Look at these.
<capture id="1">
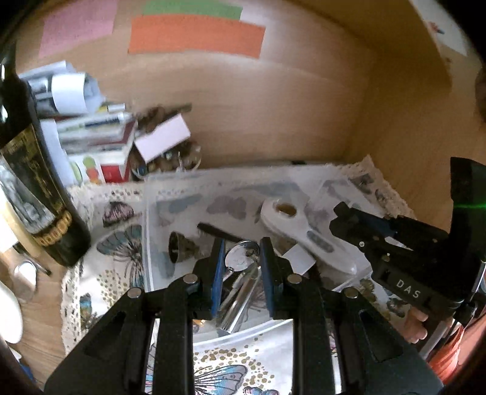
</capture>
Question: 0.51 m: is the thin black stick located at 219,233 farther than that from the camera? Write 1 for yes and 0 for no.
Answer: 0

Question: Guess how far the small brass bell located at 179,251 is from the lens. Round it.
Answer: ~0.17 m

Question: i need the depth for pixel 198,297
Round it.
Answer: ~0.07 m

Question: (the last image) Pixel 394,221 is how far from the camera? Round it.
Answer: ~0.14 m

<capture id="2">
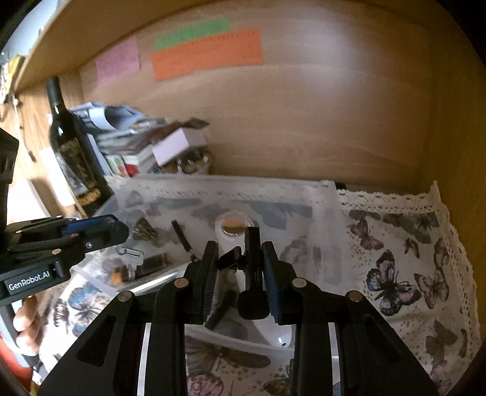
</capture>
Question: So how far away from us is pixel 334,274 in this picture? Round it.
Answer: ~0.17 m

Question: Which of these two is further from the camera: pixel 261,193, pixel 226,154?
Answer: Pixel 226,154

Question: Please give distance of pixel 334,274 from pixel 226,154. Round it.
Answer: ~0.27 m

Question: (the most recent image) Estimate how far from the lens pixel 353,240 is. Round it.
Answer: ~0.20 m

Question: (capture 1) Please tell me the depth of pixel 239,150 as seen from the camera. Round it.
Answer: ~0.36 m

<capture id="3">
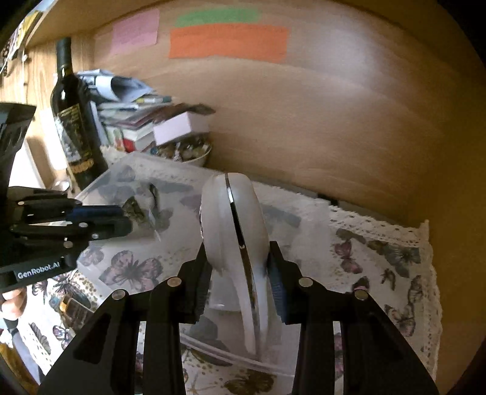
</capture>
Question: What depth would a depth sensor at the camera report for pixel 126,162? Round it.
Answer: ~0.21 m

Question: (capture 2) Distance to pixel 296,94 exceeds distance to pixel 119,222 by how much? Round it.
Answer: ~0.12 m

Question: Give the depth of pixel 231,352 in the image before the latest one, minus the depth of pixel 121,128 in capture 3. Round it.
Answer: -0.12 m

